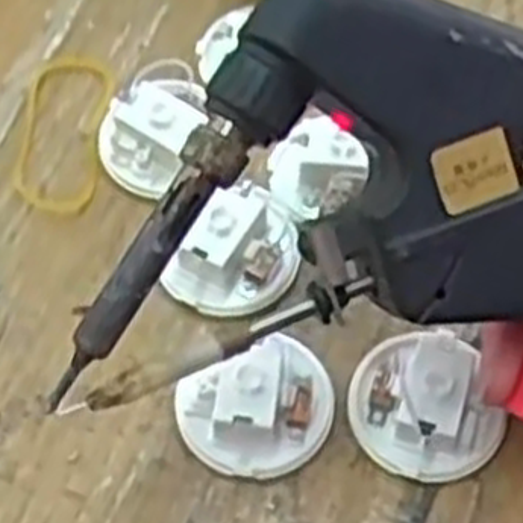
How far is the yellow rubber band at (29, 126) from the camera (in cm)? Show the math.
Edges: (76, 54), (50, 214)
True span ≈ 4.7 cm
Span in the image = √((76 - 50)² + (214 - 54)²) = 162 px
Focal length ≈ 1160 px
Depth = focal length × true span / span in the image = 1160 × 4.7 / 162 = 33.7 cm
